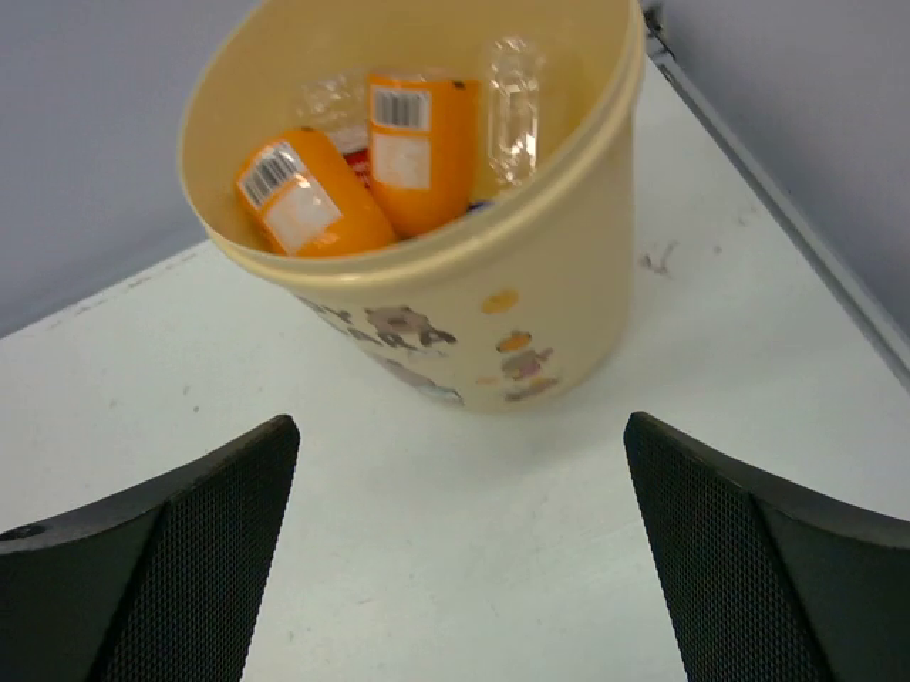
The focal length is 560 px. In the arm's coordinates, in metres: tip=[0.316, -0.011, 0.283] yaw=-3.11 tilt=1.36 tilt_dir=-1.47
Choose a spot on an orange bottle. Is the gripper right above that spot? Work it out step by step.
Orange bottle: pixel (310, 206)
Where the gripper would land: (588, 549)
Gap right in the image ≈ -0.100 m
Gap up in the image ≈ 0.146 m
Image right, in the arm's axes = (cos(yaw), sin(yaw)) = (cos(-3.11), sin(-3.11)) = (-1.000, -0.032)
Image up, in the arm's axes = (-sin(yaw), cos(yaw)) = (0.032, -1.000)
Move = gap right × image right + gap up × image up = -0.100 × (-1.000, -0.032) + 0.146 × (0.032, -1.000) = (0.105, -0.143) m
Goal = tip + move = (0.316, -0.011) + (0.105, -0.143) = (0.421, -0.154) m
Length of the move = √(0.105² + (-0.143)²) = 0.177 m
Lined up (within 0.02 m)? 0.177 ≥ 0.02, so no
